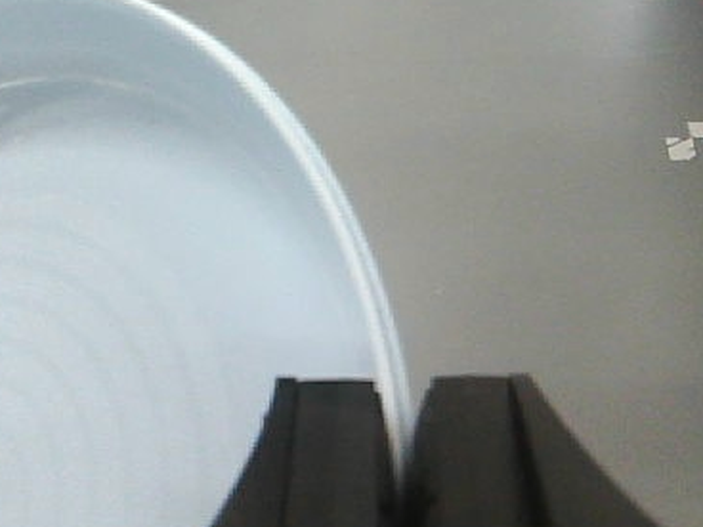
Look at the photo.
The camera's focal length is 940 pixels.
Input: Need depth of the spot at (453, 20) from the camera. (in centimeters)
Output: I'd estimate 216.4 centimeters.
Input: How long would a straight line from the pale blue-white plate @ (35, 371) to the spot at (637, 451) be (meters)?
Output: About 1.195 meters.
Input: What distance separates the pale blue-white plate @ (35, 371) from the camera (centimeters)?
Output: The depth is 19.7 centimeters.
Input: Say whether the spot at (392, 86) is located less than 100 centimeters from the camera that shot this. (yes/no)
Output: no
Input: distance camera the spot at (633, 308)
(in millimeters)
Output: Looks like 1461 millimeters.
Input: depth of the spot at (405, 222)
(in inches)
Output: Looks like 65.5 inches.
